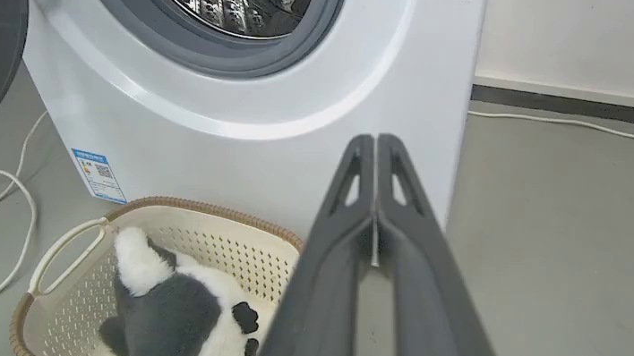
In this picture, how far from the camera is the surface at (x=161, y=173)? Roughly is fine. Don't use digits.
Answer: Seventy centimetres
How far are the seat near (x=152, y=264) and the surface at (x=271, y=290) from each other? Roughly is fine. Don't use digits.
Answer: Not in the image
